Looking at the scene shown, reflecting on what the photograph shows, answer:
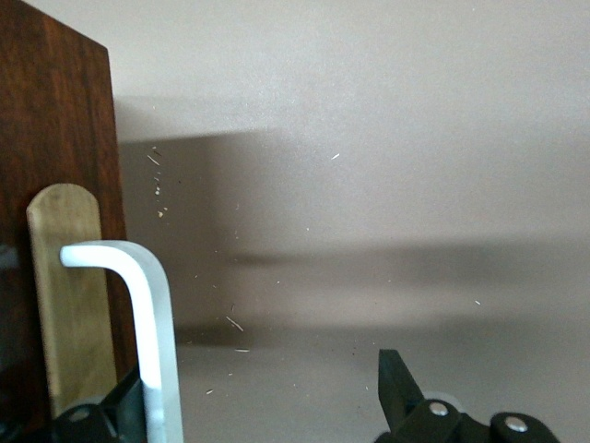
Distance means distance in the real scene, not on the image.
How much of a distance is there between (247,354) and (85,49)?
0.747ft

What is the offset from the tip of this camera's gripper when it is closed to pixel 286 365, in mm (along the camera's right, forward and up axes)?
(1, 115, -47)

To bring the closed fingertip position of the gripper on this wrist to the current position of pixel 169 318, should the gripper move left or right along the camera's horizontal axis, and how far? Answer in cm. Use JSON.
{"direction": "left", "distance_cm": 3.5}

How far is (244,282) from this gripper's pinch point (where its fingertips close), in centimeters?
11.8

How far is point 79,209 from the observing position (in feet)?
0.46

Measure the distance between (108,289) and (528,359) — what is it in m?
0.27

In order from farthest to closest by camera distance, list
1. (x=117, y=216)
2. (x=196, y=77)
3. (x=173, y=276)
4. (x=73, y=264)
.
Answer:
1. (x=173, y=276)
2. (x=196, y=77)
3. (x=117, y=216)
4. (x=73, y=264)

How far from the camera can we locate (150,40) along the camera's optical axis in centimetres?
26.5

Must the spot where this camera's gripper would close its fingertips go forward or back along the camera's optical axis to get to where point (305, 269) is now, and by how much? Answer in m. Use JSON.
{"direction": "forward", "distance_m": 0.103}

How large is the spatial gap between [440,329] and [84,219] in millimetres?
234

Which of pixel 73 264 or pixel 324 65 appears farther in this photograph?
pixel 324 65

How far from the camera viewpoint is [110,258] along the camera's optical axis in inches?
4.82

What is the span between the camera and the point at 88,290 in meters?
0.14

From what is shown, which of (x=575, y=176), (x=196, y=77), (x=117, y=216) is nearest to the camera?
(x=117, y=216)

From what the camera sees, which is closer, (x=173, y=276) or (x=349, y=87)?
(x=349, y=87)

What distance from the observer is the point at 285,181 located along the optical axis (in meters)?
0.26

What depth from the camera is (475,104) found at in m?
0.23

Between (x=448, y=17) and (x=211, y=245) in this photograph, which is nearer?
(x=448, y=17)

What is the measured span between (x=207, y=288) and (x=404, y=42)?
8.95 inches

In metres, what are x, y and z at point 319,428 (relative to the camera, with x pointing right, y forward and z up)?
(0.017, 0.282, -0.161)

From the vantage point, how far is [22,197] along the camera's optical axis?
0.13 meters

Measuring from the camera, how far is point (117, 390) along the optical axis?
0.12 meters

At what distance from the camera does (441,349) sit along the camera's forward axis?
10.17 inches

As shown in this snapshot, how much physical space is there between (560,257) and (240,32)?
270mm

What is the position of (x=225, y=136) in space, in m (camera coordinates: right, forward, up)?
(-0.054, 0.264, 0.066)

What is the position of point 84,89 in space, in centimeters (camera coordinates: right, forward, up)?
(-9.4, 15.6, 6.0)

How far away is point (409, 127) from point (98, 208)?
0.20m
